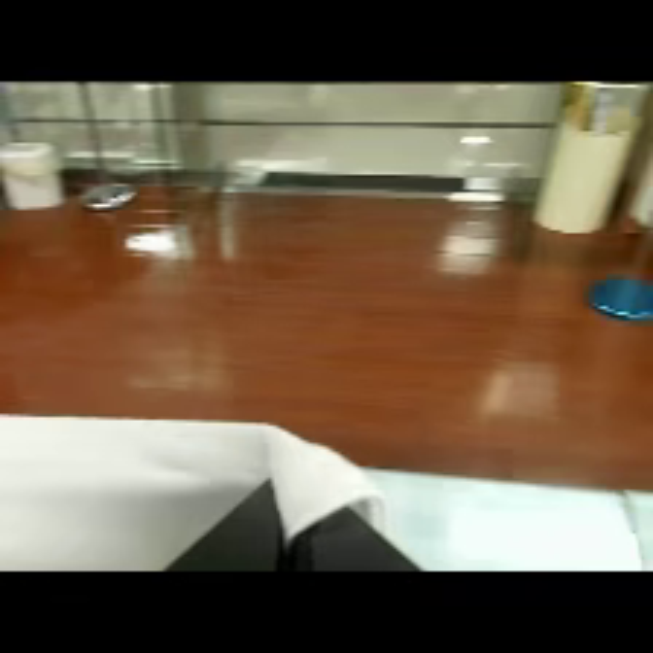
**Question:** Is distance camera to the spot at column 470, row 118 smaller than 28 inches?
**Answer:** no

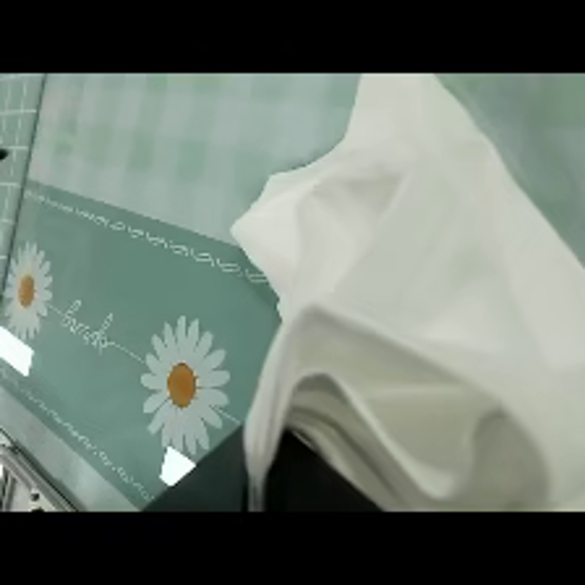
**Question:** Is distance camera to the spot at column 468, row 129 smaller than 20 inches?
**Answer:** yes

